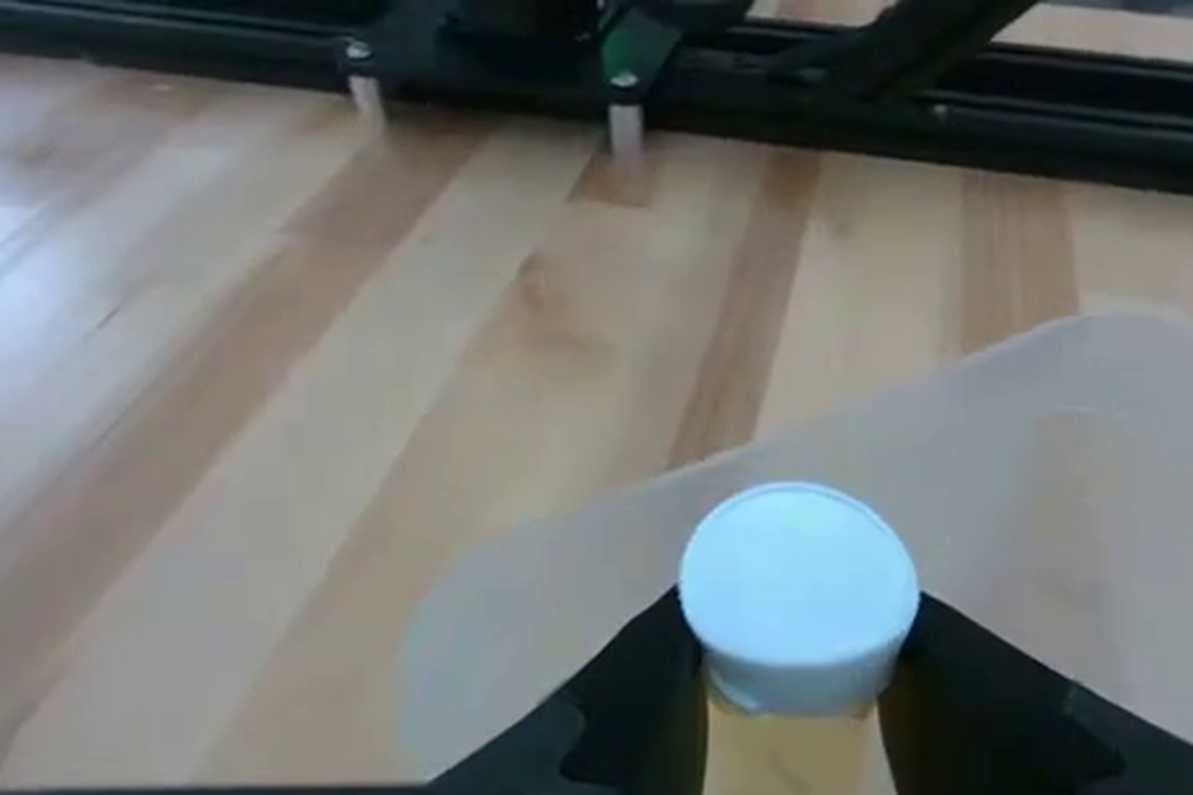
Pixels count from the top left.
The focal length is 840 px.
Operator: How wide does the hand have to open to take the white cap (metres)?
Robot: 0.026 m
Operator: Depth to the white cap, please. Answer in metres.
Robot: 0.094 m
